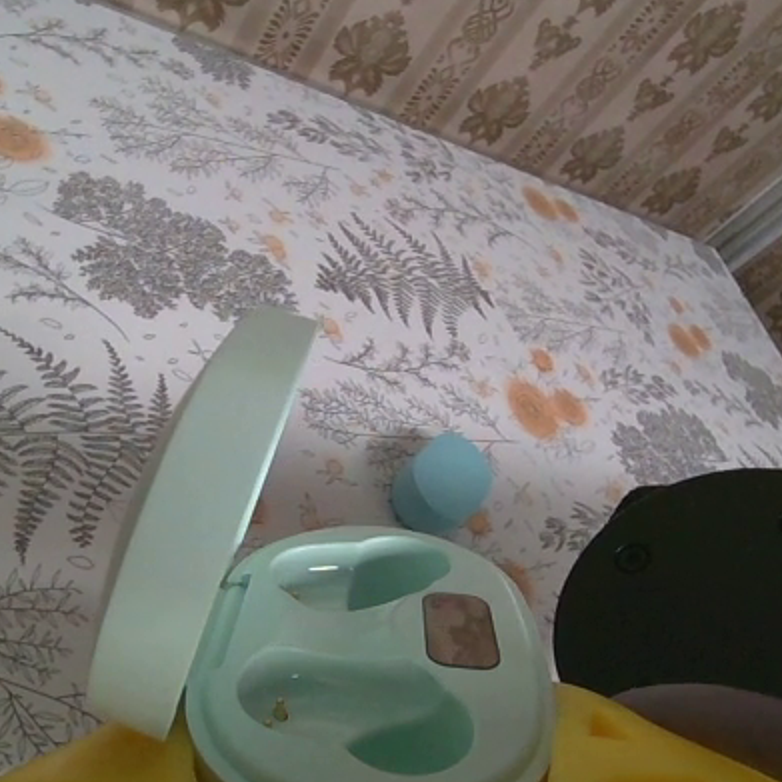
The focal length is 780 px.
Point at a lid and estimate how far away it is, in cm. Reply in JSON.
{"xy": [203, 477], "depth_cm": 6.8}
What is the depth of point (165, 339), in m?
0.363
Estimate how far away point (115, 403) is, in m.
0.329
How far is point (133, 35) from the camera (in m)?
0.474
